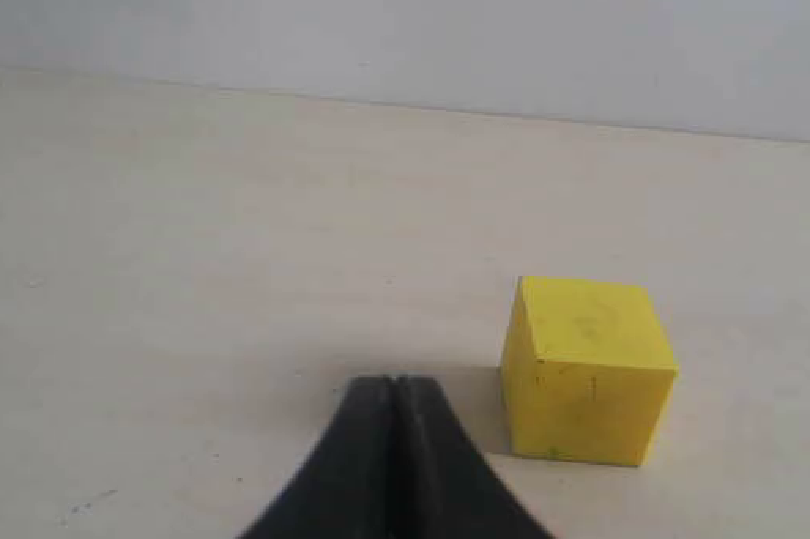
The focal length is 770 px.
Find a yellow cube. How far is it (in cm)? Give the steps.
Pixel: (588, 369)
Endpoints: (579, 463), (598, 282)
Size in the image = √((598 - 579)² + (463 - 282)²) = 182 px
Actual size ≈ 8.4 cm
Depth = focal length · actual size / size in the image = 770 · 8.4 / 182 = 35.5 cm
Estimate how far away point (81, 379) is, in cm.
37.4
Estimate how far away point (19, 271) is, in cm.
43.8
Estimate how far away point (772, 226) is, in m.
0.538
